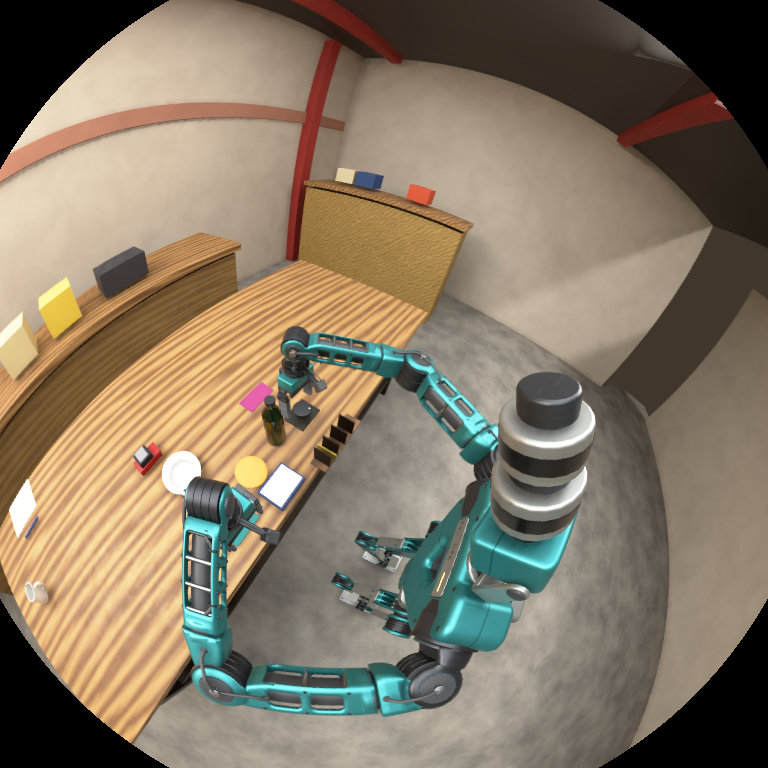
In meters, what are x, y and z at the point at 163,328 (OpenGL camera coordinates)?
(-1.413, 0.356, -1.261)

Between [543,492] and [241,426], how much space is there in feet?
2.968

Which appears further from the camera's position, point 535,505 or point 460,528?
point 460,528

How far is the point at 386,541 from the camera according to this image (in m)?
0.833

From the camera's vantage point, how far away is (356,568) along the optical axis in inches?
47.49

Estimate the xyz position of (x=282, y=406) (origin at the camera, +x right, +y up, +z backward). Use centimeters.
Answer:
(-26.3, -5.8, -65.1)

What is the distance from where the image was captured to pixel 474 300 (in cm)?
345.1

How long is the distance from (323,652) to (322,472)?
103.4cm

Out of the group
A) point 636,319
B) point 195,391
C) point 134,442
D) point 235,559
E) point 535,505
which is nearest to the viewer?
point 535,505

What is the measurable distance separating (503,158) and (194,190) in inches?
127.73

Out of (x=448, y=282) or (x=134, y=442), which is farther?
(x=448, y=282)

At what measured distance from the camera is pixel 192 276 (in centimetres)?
129.7

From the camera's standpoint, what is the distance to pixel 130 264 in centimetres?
89.5

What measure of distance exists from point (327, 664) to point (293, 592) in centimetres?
46.2

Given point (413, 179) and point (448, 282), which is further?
point (448, 282)

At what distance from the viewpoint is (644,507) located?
1.848 metres

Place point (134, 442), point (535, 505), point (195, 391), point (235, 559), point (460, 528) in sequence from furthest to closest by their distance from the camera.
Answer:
point (195, 391)
point (134, 442)
point (235, 559)
point (460, 528)
point (535, 505)

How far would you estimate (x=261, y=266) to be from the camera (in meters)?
2.895

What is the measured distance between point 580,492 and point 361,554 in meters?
1.419

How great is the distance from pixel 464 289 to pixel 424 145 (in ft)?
6.779

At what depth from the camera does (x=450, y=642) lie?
9.19 inches

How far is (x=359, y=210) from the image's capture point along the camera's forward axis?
2.316 m

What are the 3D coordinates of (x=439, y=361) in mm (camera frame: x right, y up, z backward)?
(537, 218, -2520)
